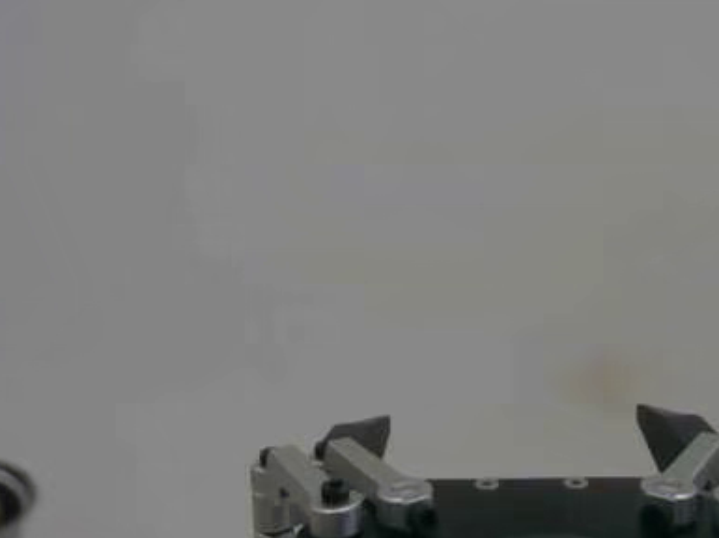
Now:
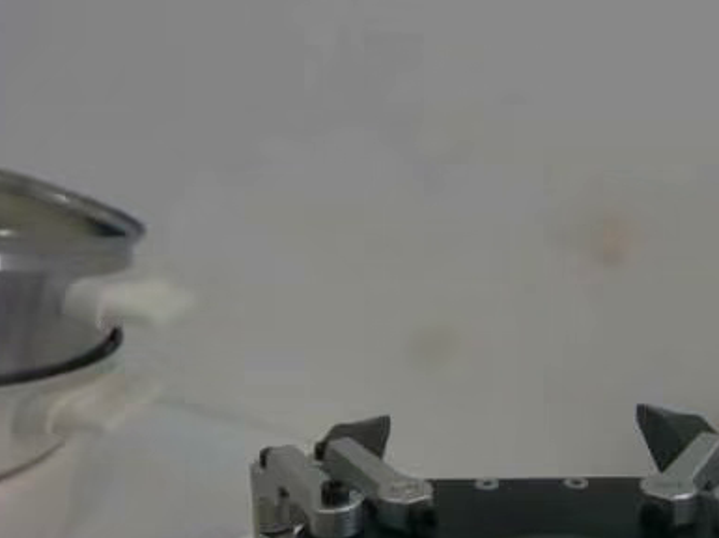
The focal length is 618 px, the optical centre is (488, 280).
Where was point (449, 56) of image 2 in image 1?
[399, 221]
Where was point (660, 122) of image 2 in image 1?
[635, 246]
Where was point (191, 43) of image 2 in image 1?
[141, 254]
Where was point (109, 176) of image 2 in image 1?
[68, 402]
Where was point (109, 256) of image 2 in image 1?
out of view
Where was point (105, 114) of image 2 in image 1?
[61, 340]
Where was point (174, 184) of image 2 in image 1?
[135, 399]
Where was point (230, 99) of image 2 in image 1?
[184, 303]
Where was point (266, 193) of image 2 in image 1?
[228, 394]
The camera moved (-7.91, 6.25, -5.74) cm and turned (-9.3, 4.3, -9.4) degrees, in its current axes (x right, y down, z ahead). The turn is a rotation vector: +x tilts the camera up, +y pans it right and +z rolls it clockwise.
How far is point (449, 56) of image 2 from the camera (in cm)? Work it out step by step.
Match in image 1: (399, 221)
Lens distortion: small
Corrected for the turn = (399, 221) rotated by (9.3, -4.3, 9.4) degrees = (367, 98)
Disparity in x = 367 − 449 = -82 px
Pixels from centre = 367 − 488 = -121 px
Depth = (focal length × move right − pixels from centre × move ahead) / disparity = (618 × (-7.91) − (-121) × (-5.74)) / (-82) = (-4888.38 − 694.54) / (-82) = -5582.92 / (-82) = 68.1 cm
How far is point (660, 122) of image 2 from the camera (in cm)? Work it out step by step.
Match in image 1: (635, 246)
Lens distortion: small
Corrected for the turn = (635, 246) rotated by (9.3, -4.3, 9.4) degrees = (601, 166)
Disparity in x = 601 − 660 = -59 px
Pixels from centre = 601 − 488 = 113 px
Depth = (focal length × move right − pixels from centre × move ahead) / disparity = (618 × (-7.91) − 113 × (-5.74)) / (-59) = (-4888.38 − (-648.62)) / (-59) = -4239.76 / (-59) = 71.9 cm
